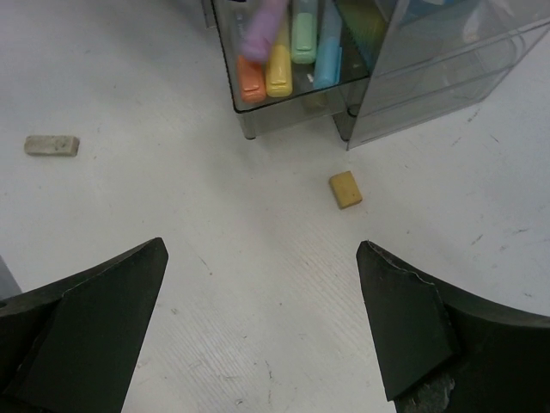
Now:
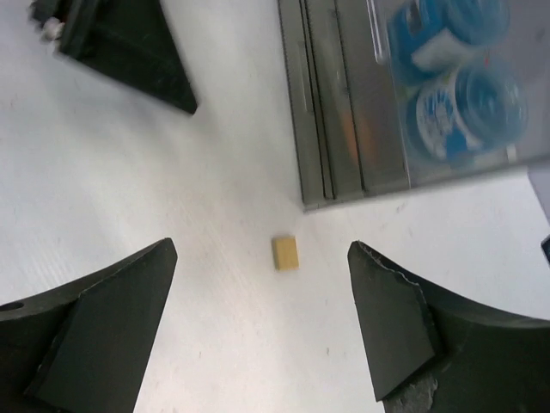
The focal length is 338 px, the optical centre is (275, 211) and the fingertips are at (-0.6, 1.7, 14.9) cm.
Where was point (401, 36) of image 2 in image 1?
out of view
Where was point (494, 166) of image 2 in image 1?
out of view
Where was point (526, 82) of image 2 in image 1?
out of view
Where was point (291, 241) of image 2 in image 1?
[347, 175]
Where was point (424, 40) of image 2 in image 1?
out of view
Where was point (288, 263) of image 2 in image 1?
[351, 198]
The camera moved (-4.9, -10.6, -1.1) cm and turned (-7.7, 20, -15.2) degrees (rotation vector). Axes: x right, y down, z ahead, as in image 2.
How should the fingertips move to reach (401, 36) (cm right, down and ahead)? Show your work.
In image 1: out of view, so can't triangulate
Estimated depth ≈ 24.3 cm
Right of the camera ≈ 9.2 cm
Down from the camera ≈ -12.7 cm
Offset = (right, down, depth) - fingertips = (9.2, -12.7, 24.3) - (-0.6, 1.7, 14.9) = (9.8, -14.4, 9.4) cm
Between the fingers? no
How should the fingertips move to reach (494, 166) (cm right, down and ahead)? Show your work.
In image 1: out of view, so can't triangulate
Estimated depth ≈ 21.2 cm
Right of the camera ≈ 14.0 cm
Down from the camera ≈ -2.9 cm
Offset = (right, down, depth) - fingertips = (14.0, -2.9, 21.2) - (-0.6, 1.7, 14.9) = (14.6, -4.6, 6.3) cm
Between the fingers? no
